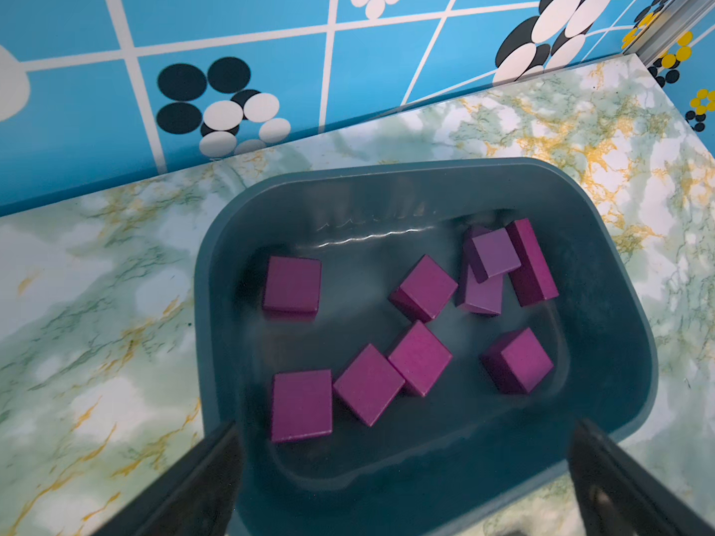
Prompt: Would you say the surface at (520, 469) sits under 10 centimeters away from the camera?
a. No
b. Yes
Response: a.

Prompt: How much farther into the scene does the surface at (326, 109) lie than the surface at (138, 91)?
a. 3.9 centimeters
b. 7.8 centimeters
Response: b.

Prompt: Tell me if the surface at (91, 337) is farther away than the surface at (565, 93).
a. No
b. Yes
Response: a.

Prompt: How far off is the surface at (118, 399) from whoever took this picture?
a. 9.6 centimeters
b. 18.9 centimeters
c. 13.5 centimeters
Response: b.

Prompt: camera to the surface at (138, 468) distance pls
a. 39.7 centimeters
b. 18.2 centimeters
Response: b.

